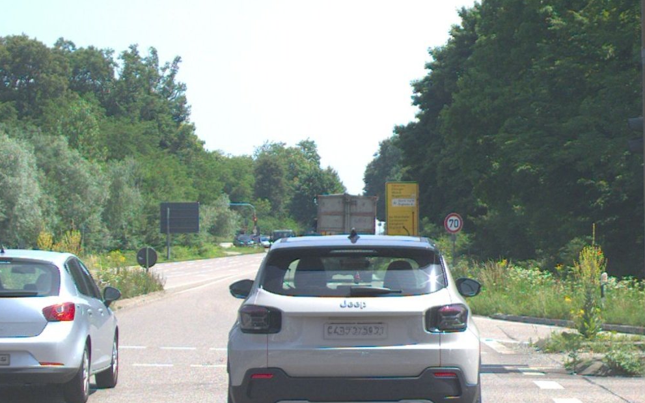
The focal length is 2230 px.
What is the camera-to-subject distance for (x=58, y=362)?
19.6 metres

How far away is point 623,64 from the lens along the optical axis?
64.4 m

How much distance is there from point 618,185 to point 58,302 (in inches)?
1785

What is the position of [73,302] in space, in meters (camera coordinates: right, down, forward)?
(-2.20, 0.89, 19.77)

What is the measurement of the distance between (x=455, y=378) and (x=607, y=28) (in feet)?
165

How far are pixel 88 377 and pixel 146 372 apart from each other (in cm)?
625

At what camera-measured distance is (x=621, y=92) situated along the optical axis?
198 ft

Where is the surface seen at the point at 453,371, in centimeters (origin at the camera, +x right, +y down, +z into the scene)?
(86, 110, 1452)

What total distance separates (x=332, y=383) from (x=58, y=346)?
568 cm

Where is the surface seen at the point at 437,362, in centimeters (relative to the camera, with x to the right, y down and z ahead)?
(75, 104, 1451)

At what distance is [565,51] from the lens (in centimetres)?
6886

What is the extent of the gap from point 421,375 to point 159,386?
934 cm

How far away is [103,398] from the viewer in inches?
845

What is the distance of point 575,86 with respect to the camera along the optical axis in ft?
221

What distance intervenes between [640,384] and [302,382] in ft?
34.6

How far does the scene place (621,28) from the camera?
2512 inches

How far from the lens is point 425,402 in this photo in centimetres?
1444

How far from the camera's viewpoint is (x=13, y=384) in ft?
64.4
